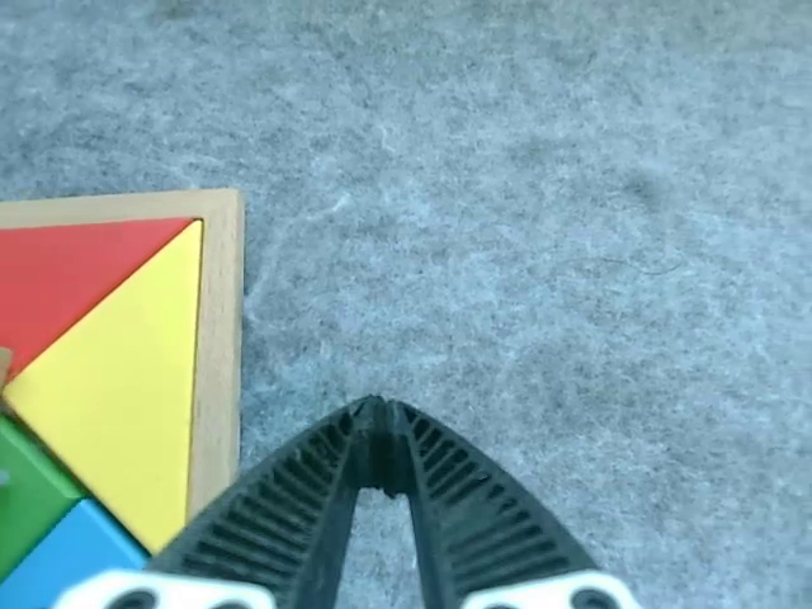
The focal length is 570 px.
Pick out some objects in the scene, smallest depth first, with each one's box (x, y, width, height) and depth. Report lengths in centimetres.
1. blue block: [0, 499, 147, 110]; 13.3 cm
2. green block: [0, 416, 84, 164]; 13.6 cm
3. yellow triangle block: [5, 221, 197, 331]; 14.6 cm
4. wooden puzzle tray: [0, 189, 244, 420]; 15.4 cm
5. red triangle block: [0, 218, 192, 161]; 15.7 cm

